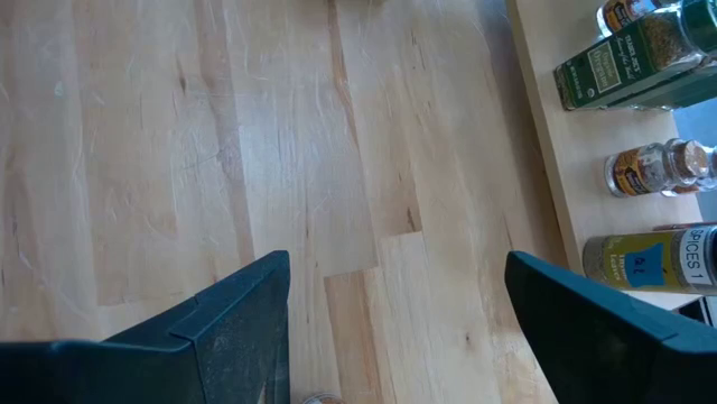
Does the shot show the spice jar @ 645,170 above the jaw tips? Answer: Yes.
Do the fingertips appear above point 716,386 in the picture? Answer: Yes.
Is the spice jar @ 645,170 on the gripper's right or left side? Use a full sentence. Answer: The lateral correction needed for the spice jar @ 645,170 is to the right.
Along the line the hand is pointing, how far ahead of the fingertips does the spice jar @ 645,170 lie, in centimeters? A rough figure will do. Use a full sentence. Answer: The along-axis distance from the fingertips to the spice jar @ 645,170 works out to 19cm.
